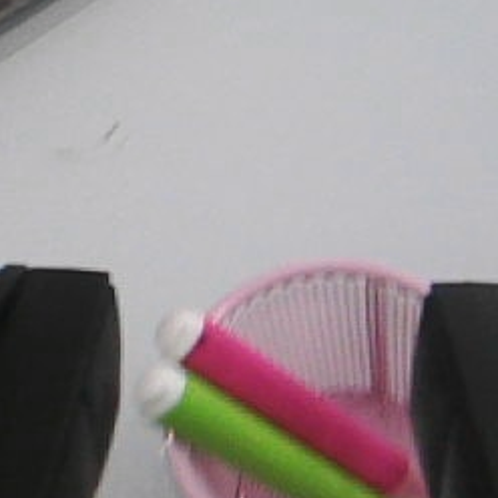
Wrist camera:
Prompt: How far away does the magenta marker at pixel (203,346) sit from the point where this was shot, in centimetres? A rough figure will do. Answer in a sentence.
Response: Seen from the camera, the magenta marker at pixel (203,346) lies at a depth of 26 centimetres.

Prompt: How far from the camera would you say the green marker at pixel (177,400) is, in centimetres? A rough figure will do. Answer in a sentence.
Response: The green marker at pixel (177,400) has a depth from the camera of 25 centimetres.

